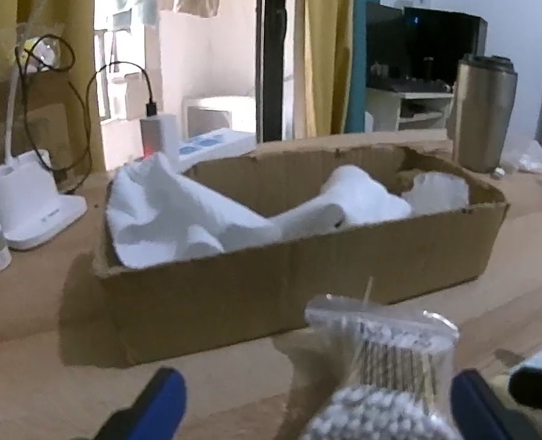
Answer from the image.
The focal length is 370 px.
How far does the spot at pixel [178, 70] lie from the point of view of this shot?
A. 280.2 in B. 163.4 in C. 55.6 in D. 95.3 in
D
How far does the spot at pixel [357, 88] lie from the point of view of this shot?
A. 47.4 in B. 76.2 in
A
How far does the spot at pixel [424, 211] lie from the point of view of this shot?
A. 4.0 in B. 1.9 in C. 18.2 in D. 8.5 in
D
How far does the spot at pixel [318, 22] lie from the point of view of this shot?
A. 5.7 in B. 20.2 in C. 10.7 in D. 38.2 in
D
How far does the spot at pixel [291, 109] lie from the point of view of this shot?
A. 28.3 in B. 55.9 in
B
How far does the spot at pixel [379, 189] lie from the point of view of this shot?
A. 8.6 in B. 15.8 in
A
